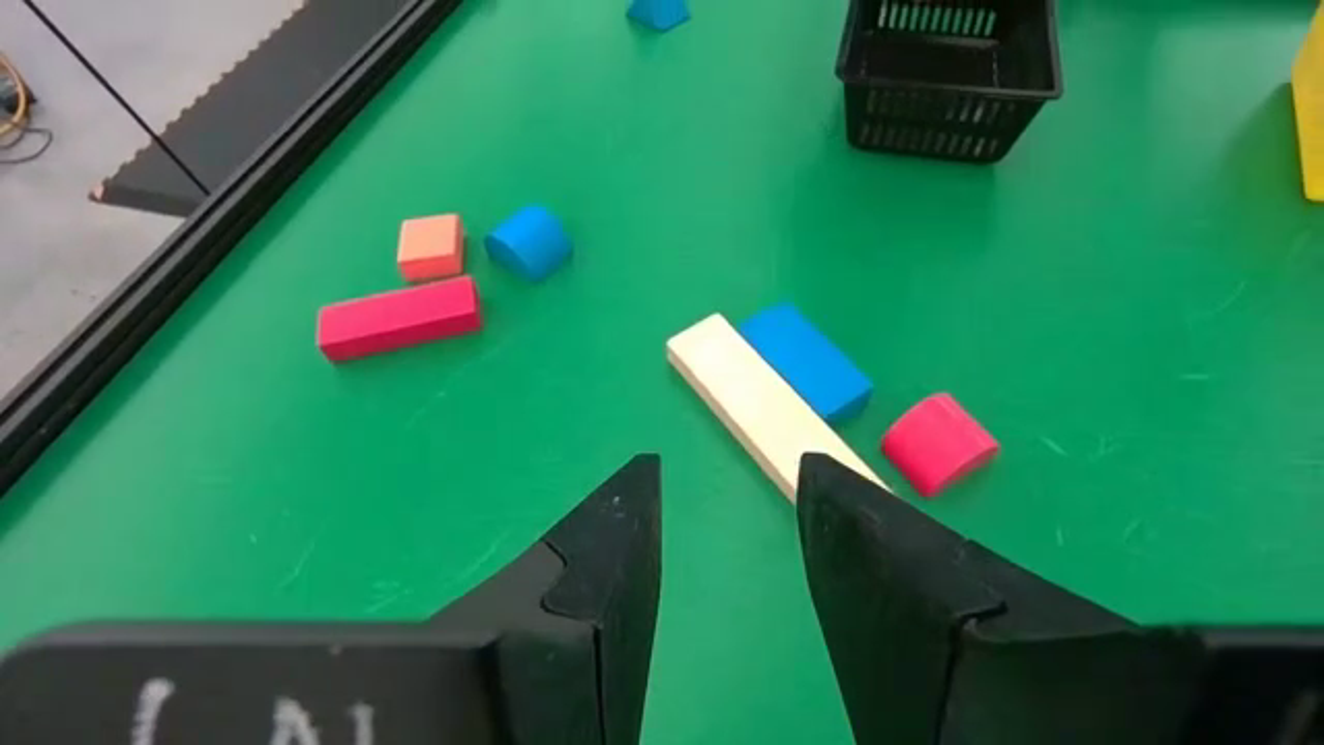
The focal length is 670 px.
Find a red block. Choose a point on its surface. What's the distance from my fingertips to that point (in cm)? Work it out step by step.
Where the fingertips would meet: pixel (729, 496), depth: about 11.0 cm
Red block: pixel (375, 323), depth: about 32.0 cm
Forward = object depth - fingertip depth = 32.0 - 11.0 = 21.0 cm
Right of the fingertips: about -15.0 cm
Down from the fingertips: about -4.5 cm
Straight-line distance = sqrt(forward^2 + right^2 + down^2) = sqrt(21.0^2 + (-15.0)^2 + (-4.5)^2) = 26.2 cm
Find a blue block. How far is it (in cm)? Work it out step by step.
Position in the image: (789, 342)
Opposite edges: (760, 313), (858, 411)
Apparent size = sqrt((858 - 760)^2 + (411 - 313)^2) = 139 px
True size: about 6.3 cm
Distance = focal length * true size / apparent size = 670 * 6.3 / 139 = 30.4 cm
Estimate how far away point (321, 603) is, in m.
0.26
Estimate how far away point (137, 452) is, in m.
0.30
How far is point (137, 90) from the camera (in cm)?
218.4
